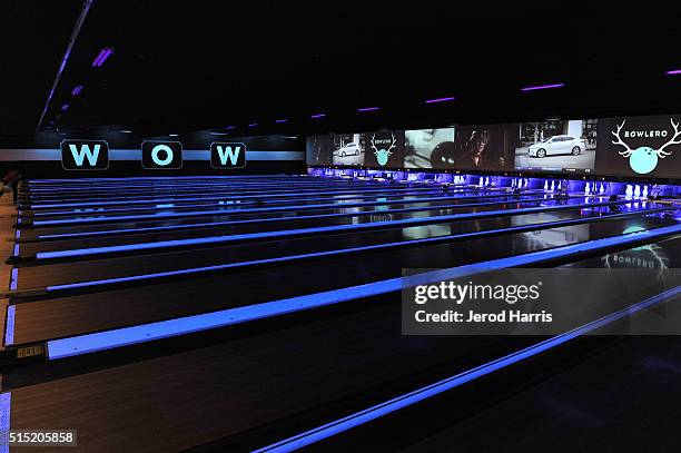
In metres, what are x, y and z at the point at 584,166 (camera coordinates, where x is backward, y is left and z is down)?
(-9.20, -4.75, -1.17)

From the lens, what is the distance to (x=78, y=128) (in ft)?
45.8

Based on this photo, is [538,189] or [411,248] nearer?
[411,248]

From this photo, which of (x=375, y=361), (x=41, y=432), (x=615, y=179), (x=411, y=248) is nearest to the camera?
(x=41, y=432)

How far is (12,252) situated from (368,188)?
7.42 meters

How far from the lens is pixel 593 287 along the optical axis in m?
3.19

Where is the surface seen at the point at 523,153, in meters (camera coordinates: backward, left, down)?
(-10.26, -3.96, -1.59)

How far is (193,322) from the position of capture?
2.65 metres

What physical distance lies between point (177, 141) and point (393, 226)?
42.1 ft

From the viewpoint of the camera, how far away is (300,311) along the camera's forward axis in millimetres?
2828

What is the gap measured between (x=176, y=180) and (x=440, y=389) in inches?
517

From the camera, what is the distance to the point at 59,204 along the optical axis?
779 centimetres

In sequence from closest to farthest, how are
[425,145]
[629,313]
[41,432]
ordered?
[41,432]
[629,313]
[425,145]

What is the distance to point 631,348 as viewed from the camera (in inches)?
95.3

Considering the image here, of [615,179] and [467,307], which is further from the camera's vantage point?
[615,179]

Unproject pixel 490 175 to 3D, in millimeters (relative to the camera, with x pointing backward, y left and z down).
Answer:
(-11164, -3528, -1207)

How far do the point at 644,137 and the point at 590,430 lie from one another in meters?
8.16

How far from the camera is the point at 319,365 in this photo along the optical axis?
2.20 m

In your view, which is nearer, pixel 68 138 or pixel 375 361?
pixel 375 361

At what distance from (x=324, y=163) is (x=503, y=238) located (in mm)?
12447

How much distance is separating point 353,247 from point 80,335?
2.66m

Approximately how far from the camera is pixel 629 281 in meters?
3.35

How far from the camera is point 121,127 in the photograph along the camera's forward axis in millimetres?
13977
